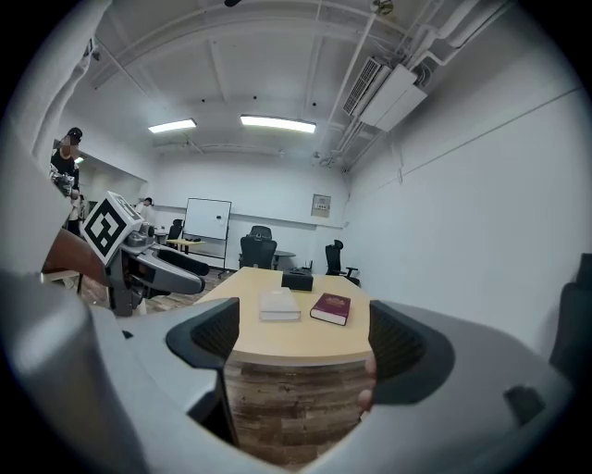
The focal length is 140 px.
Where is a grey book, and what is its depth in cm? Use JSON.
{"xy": [279, 305], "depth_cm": 55.8}
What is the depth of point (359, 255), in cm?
255.4
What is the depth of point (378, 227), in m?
2.081
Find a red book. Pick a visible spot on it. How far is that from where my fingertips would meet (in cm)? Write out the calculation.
Where the fingertips would meet: at (293, 298), depth ≈ 10.7 cm
Red book: at (330, 308), depth ≈ 55.9 cm
Forward = object depth − fingertip depth = 55.9 − 10.7 = 45.2 cm
Right of the fingertips ≈ 13.1 cm
Down from the fingertips ≈ 27.8 cm
Straight-line distance = √(forward² + right² + down²) = √(45.2² + 13.1² + 27.8²) = 54.7 cm
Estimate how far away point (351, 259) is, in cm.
281.7
